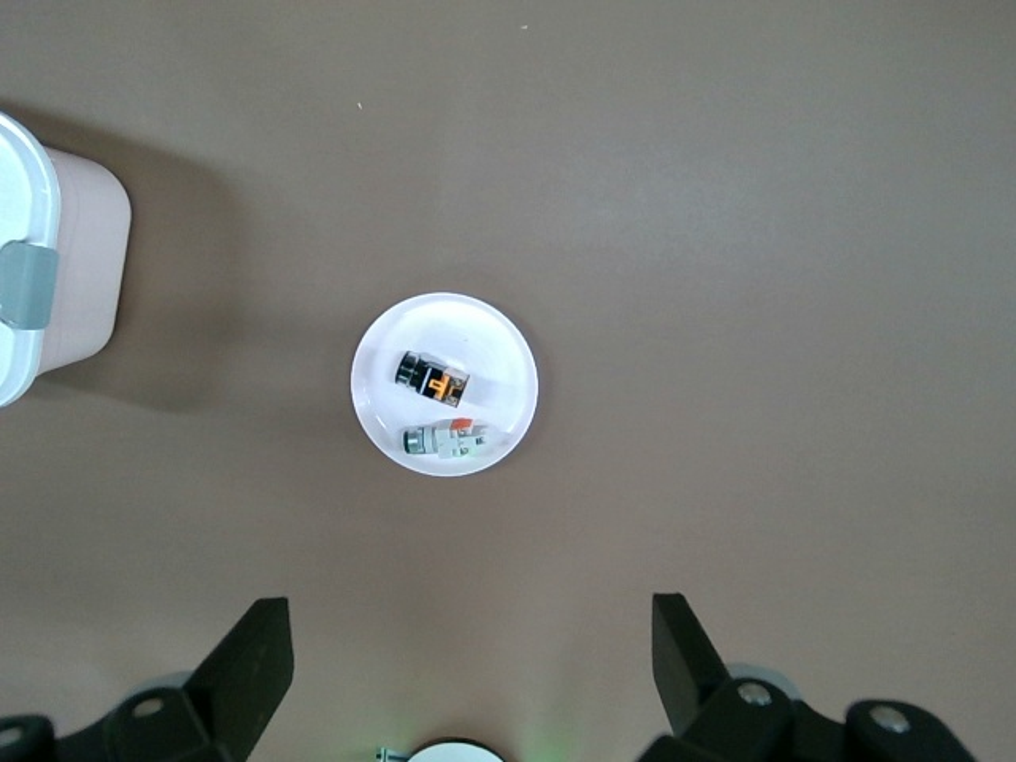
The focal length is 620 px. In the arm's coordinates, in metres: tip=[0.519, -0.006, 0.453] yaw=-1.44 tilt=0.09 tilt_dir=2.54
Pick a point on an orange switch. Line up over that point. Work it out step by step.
Orange switch: pixel (432, 380)
Spot straight below the gripper: (524, 359)
Error right in the image: about -0.087 m
Error up in the image: about -0.015 m
Image right, in the arm's axes = (cos(yaw), sin(yaw)) = (cos(-1.44), sin(-1.44)) = (0.130, -0.991)
Image up, in the arm's axes = (-sin(yaw), cos(yaw)) = (0.991, 0.130)
Move = error right * image right + error up * image up = -0.087 * (0.130, -0.991) + (-0.015) * (0.991, 0.130) = (-0.026, 0.084) m
New position = tip + move = (0.519, -0.006) + (-0.026, 0.084) = (0.493, 0.078) m
Distance to move = sqrt((-0.026)^2 + 0.084^2) = 0.088 m
Lined up already (within 0.02 m)? 0.088 >= 0.02, so no
